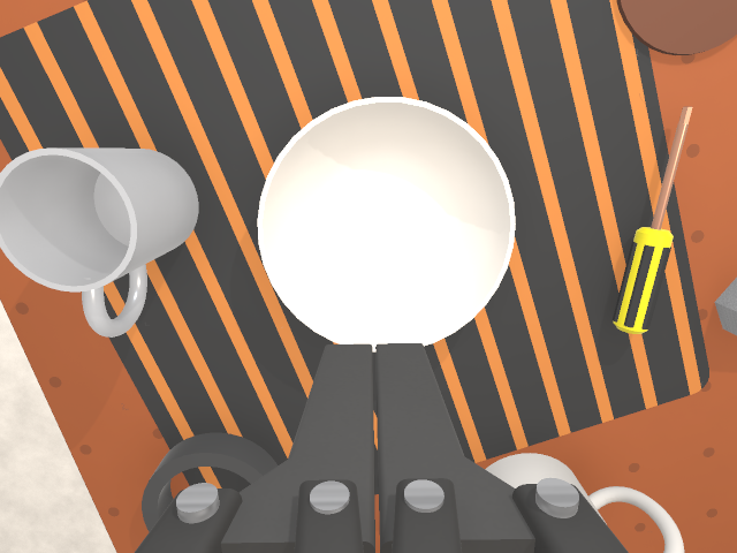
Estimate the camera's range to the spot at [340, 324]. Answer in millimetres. 303 millimetres
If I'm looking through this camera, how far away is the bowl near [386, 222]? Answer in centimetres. 30.6 centimetres
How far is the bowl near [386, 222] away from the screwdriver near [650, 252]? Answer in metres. 0.166 metres
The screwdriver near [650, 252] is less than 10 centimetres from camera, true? Nope
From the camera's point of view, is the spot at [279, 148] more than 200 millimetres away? Yep
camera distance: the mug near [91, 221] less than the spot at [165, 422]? Yep
